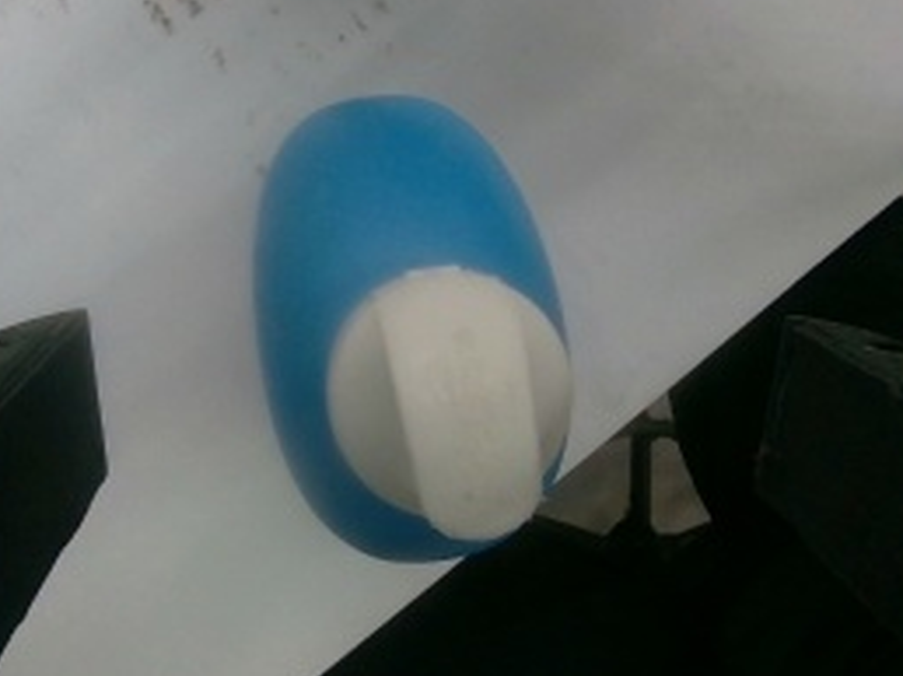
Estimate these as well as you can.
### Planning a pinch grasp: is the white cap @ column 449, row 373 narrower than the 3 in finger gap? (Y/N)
Y

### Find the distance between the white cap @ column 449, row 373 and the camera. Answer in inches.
~3.7 in

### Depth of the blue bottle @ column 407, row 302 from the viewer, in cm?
~9.9 cm

